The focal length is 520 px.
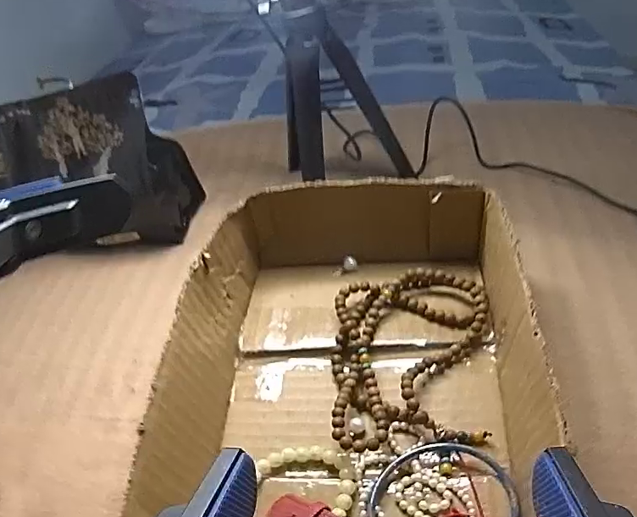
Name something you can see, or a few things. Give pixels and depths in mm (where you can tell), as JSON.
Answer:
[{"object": "cream bead bracelet", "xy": [303, 460]}, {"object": "long brown bead necklace", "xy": [405, 299]}, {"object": "silver bangle", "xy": [514, 510]}, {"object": "open cardboard box", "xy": [185, 350], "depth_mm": 264}, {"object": "small white bead string", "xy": [429, 494]}, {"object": "black tripod", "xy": [312, 96], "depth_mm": 361}]

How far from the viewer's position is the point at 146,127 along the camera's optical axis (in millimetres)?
375

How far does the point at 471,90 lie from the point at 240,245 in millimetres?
401

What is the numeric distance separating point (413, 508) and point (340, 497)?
36mm

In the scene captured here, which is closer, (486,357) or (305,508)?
(305,508)

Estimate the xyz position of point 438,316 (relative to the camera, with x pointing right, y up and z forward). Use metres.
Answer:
(0.071, -0.034, 0.301)

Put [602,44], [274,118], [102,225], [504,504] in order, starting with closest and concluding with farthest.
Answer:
1. [102,225]
2. [504,504]
3. [274,118]
4. [602,44]

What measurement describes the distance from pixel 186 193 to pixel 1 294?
0.675ft

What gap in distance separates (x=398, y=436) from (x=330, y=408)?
1.63 inches

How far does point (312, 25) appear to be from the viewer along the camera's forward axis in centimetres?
34.2

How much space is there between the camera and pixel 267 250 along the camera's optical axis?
36.2 cm

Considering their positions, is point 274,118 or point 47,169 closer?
point 47,169

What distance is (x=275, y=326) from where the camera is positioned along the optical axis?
0.322m

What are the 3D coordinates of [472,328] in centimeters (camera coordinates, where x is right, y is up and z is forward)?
(8.8, -4.0, 28.8)

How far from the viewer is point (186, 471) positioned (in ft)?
0.759

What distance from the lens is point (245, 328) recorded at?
32.5cm

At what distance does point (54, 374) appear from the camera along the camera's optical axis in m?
0.338

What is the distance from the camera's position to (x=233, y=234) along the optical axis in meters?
0.336
